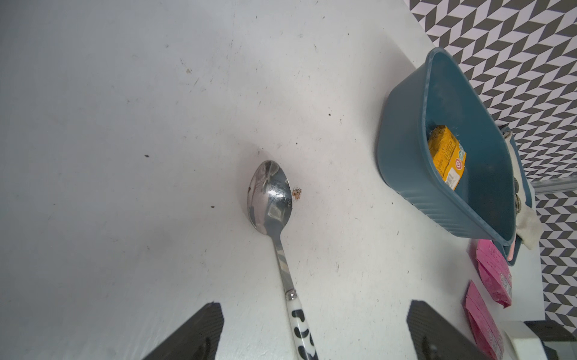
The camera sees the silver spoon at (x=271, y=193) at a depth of 139mm.
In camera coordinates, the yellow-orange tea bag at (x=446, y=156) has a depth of 281mm.
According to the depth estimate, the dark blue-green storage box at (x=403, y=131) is 203mm from the camera.
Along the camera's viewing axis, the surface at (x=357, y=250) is 208mm out.
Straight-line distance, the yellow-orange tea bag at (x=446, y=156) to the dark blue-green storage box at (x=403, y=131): 128mm.
